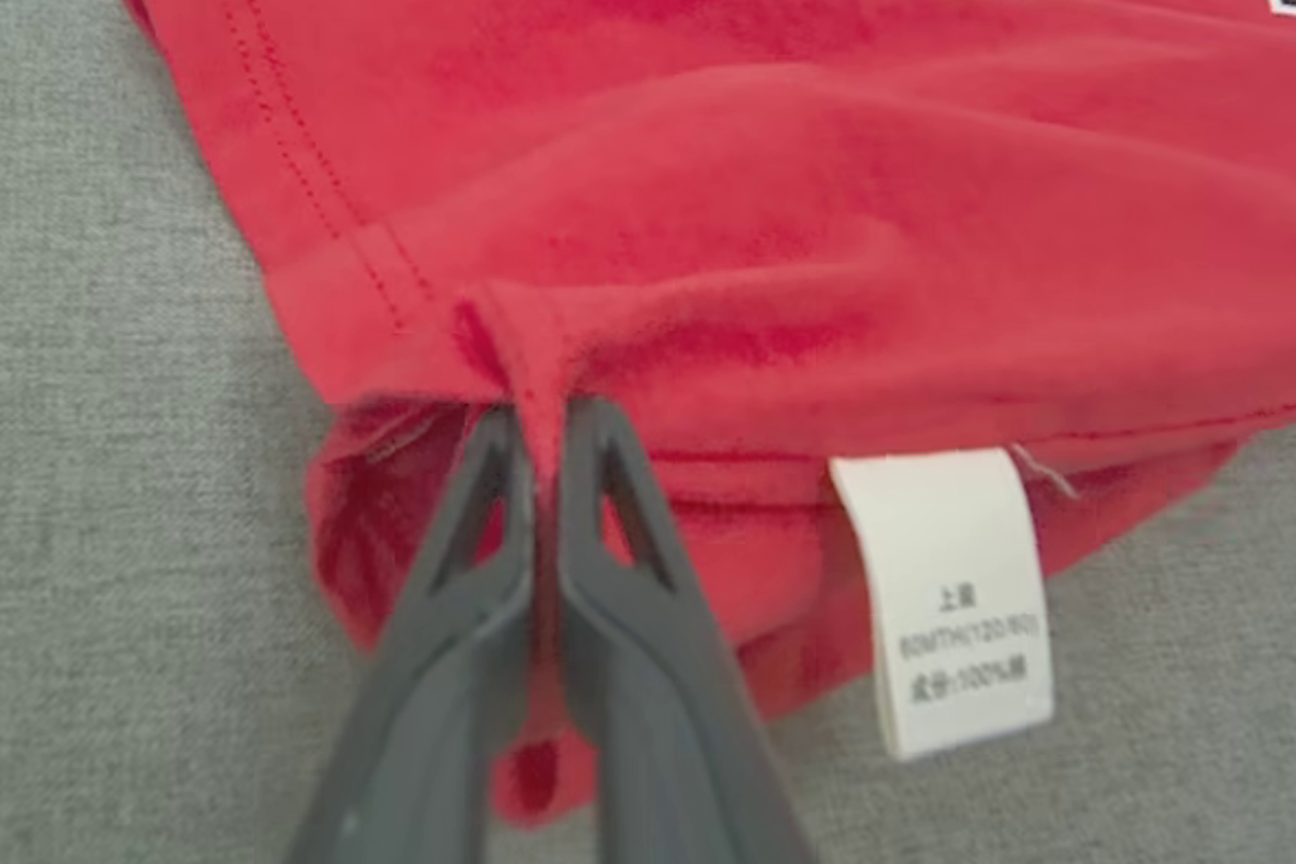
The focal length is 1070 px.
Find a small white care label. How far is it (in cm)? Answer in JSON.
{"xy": [939, 507], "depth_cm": 12.1}
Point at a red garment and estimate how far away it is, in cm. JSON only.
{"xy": [1106, 183], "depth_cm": 16.8}
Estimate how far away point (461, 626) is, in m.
0.075
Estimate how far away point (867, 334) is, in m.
0.139
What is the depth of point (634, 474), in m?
0.090
